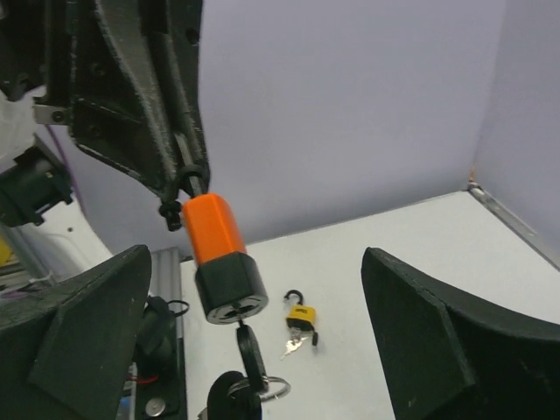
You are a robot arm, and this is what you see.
* **Euclidean distance the point at [152, 31] to the point at [186, 44] (mm):** 16
* **estimated depth of the point at [152, 31] (mm):** 169
* **estimated depth of the point at [125, 277] (mm):** 119
* **distance camera to the point at [326, 206] (mm):** 919
* **the point at [212, 57] depth value (mm):** 654
* **the point at [322, 75] depth (from camera) (mm):** 724
* **distance camera to the point at [186, 44] (mm):** 176
* **the point at [0, 248] z distance from camera (mm):** 890
